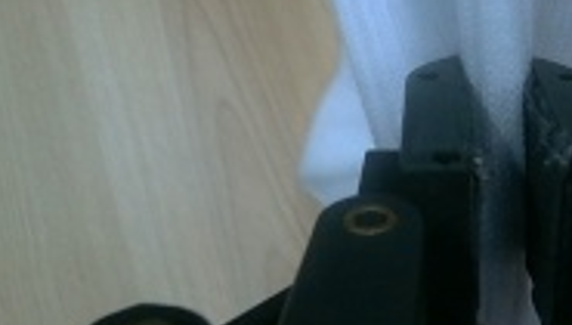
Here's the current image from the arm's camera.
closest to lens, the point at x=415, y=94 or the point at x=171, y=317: the point at x=171, y=317
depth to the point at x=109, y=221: 25.8 centimeters
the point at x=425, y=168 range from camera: 7.6 centimeters
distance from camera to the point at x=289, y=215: 24.6 centimeters
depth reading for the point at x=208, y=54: 26.4 centimeters
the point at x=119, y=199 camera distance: 25.9 centimeters
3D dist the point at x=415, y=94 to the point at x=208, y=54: 18.0 centimeters
